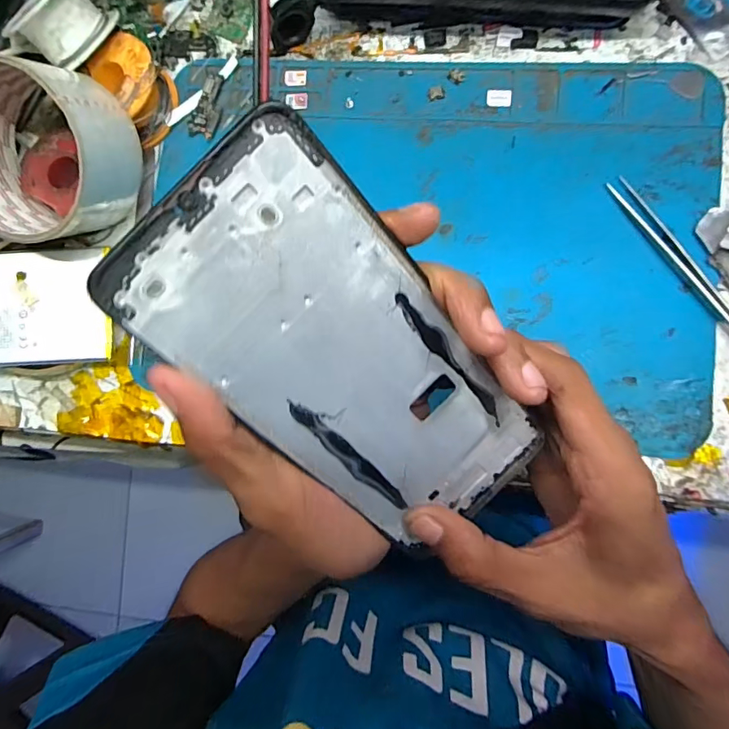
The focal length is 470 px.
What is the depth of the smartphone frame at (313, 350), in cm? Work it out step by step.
Edges: (175, 186), (488, 500)
Actual size ≈ 14.5 cm
Size in the image = √((488 − 175)² + (500 − 186)²) = 443 px
Distance from the camera = focal length × actual size ÷ size in the image = 470 × 14.5 ÷ 443 = 15.4 cm
